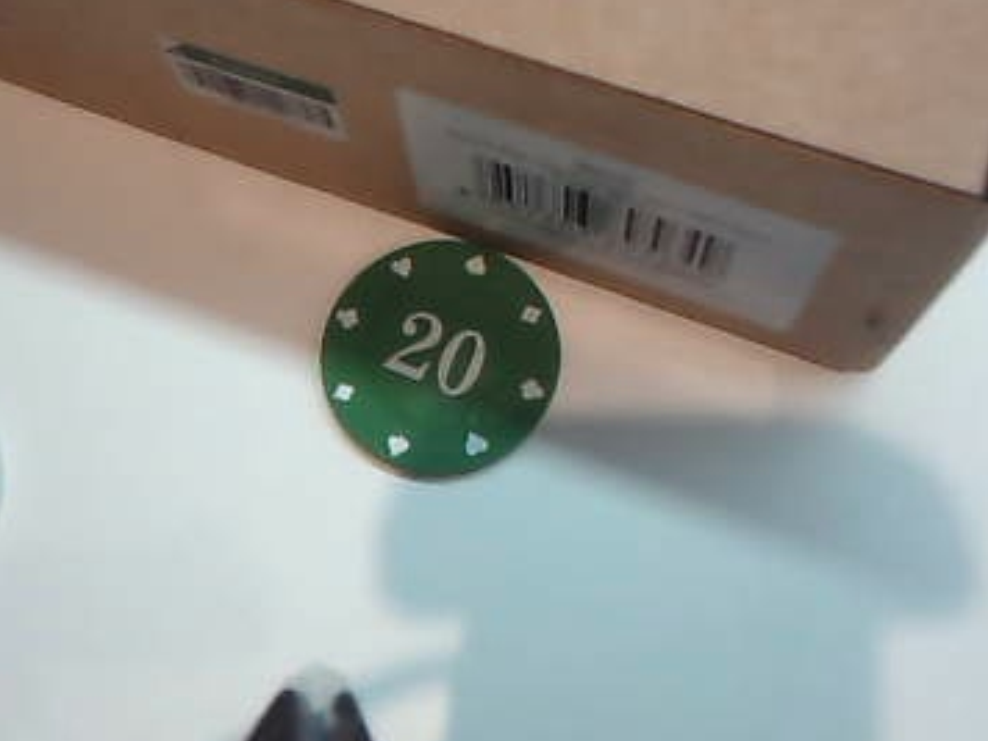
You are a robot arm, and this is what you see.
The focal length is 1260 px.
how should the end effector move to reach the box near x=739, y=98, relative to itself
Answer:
right: 4.2 cm; up: 1.8 cm; forward: 6.6 cm
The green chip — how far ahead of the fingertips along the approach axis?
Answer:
9.7 cm
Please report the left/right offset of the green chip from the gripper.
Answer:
right: 0.8 cm
